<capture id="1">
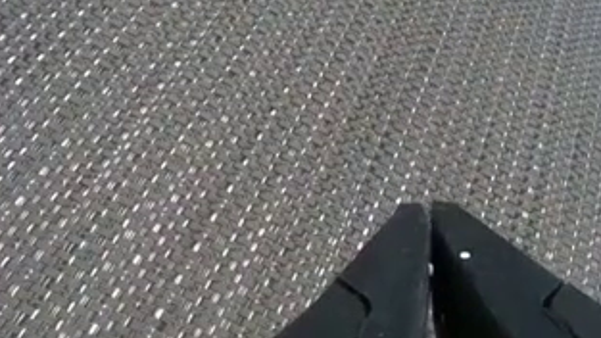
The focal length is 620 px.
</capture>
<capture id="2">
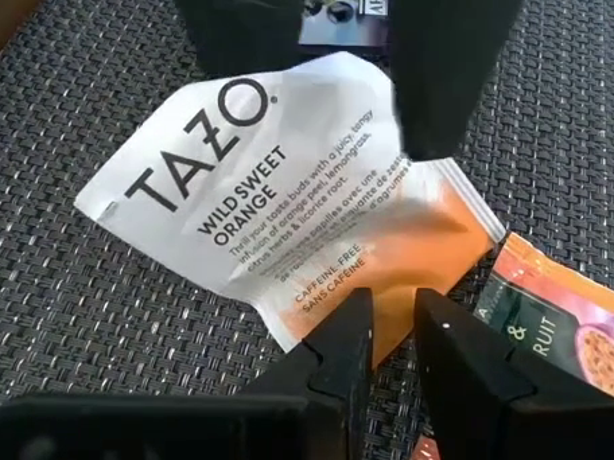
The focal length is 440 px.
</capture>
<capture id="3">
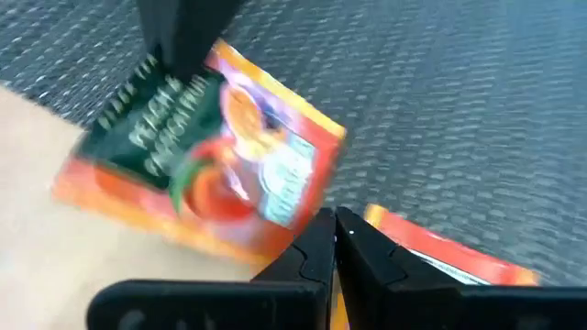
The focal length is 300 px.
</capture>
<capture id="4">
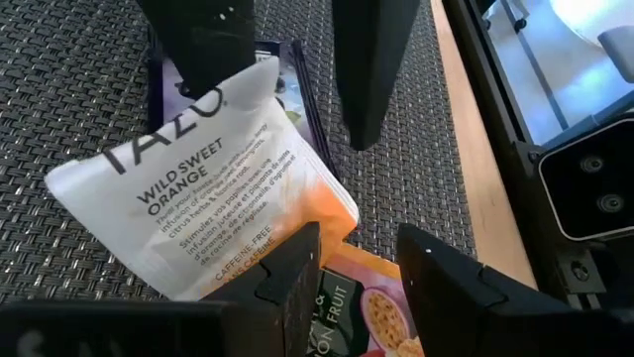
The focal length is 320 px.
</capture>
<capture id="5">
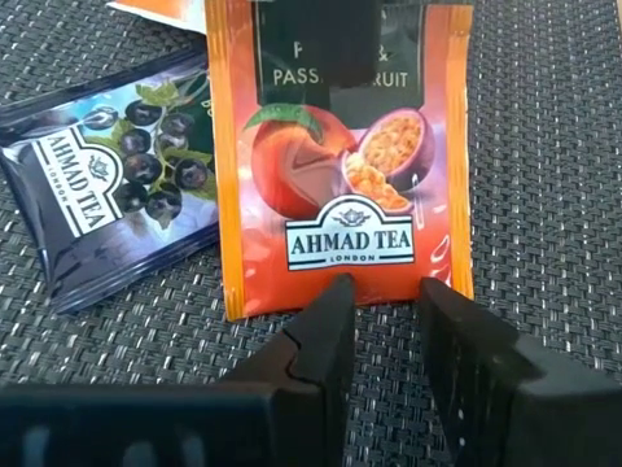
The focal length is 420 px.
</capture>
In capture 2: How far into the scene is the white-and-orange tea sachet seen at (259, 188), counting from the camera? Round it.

0.10 m

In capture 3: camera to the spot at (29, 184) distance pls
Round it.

0.11 m

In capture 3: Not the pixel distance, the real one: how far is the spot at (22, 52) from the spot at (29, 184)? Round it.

0.06 m

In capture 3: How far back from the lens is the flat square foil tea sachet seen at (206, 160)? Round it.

0.10 m

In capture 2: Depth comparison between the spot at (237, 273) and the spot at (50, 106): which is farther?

the spot at (50, 106)

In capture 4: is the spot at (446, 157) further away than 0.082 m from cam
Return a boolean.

true

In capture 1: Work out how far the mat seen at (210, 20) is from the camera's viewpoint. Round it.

0.22 m

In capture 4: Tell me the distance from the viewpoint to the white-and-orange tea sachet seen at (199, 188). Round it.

0.08 m

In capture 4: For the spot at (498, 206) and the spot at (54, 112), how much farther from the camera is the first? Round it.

0.05 m

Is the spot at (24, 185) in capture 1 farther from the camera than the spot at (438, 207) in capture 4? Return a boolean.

true

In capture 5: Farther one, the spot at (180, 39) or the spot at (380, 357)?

the spot at (180, 39)

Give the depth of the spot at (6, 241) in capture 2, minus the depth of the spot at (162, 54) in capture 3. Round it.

0.02 m

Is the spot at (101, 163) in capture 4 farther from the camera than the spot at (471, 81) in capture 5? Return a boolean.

false

